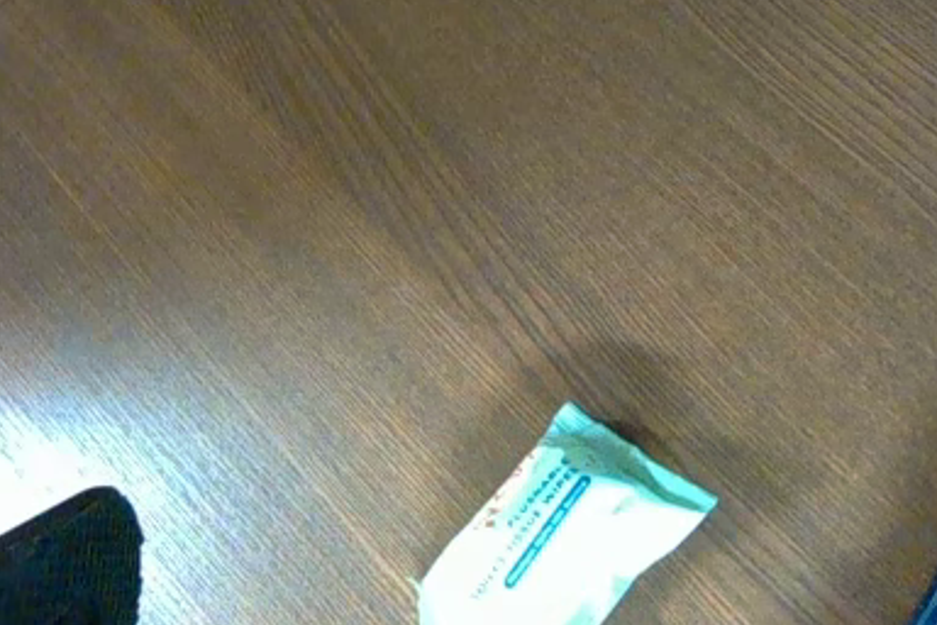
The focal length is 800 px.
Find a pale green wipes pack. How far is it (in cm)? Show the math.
Pixel: (589, 513)
Opposite edges: (480, 510), (604, 613)
Span in pixels = √((604 - 480)² + (613 - 510)²) = 161 px
Physical span ≈ 6.1 cm
Depth = focal length · physical span / span in pixels = 800 · 6.1 / 161 = 30.3 cm
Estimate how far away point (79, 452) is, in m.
0.364
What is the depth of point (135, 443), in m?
0.362
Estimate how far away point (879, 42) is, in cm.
36.0
